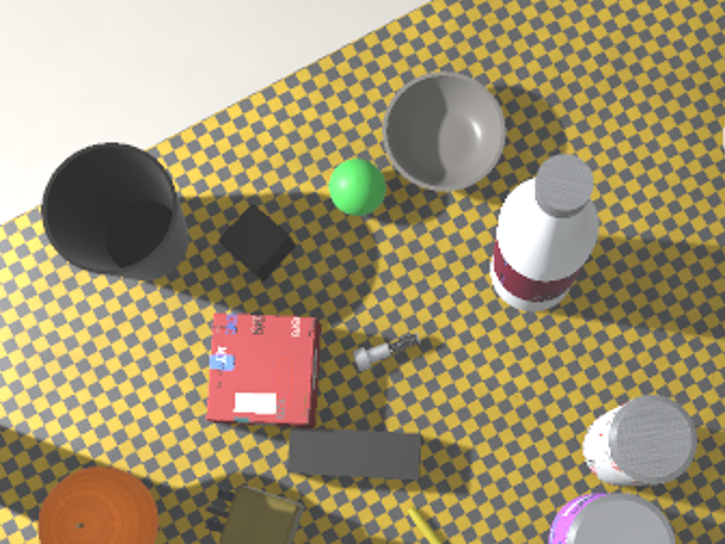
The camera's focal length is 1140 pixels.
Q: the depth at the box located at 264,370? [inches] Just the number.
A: 30.5
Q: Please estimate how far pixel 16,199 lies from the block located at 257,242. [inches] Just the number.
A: 39.6
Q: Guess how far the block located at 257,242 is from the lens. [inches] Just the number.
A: 31.2
